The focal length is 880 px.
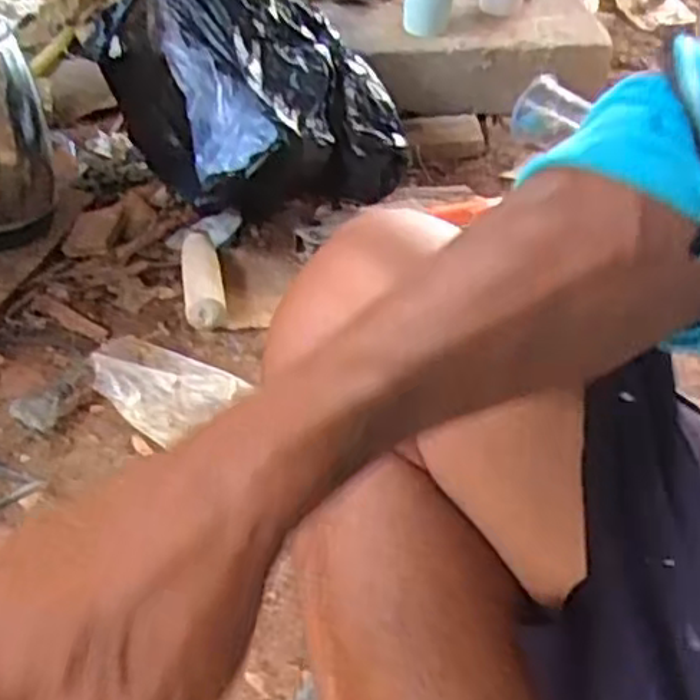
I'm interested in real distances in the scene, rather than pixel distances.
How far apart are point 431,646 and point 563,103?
927 mm

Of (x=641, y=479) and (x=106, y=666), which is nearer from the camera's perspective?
(x=106, y=666)

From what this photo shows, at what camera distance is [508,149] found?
1161mm

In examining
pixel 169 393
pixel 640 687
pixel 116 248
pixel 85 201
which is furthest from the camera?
pixel 85 201

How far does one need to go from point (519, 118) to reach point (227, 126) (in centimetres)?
41.7

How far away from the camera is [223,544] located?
206mm

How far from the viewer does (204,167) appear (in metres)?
0.975

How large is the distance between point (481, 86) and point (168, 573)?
42.32 inches

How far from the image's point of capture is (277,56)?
34.21 inches

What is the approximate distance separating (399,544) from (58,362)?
520 mm

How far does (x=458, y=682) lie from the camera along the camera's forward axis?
0.323 m

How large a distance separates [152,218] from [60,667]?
2.750ft

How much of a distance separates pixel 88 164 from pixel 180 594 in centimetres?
101.6

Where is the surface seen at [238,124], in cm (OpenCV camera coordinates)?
(-12.3, -25.1, 97.2)

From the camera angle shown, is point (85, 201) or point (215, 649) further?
point (85, 201)

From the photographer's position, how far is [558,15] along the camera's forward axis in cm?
121.3

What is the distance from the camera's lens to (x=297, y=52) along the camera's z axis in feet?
2.893

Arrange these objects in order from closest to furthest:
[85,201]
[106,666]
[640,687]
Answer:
1. [106,666]
2. [640,687]
3. [85,201]

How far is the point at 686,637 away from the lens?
0.312m

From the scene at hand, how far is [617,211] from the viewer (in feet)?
0.904

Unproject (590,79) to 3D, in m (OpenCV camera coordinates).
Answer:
(0.342, -0.385, 1.245)

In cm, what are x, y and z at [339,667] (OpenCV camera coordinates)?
(-0.4, 12.5, 34.7)

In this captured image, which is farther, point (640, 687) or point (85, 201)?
point (85, 201)
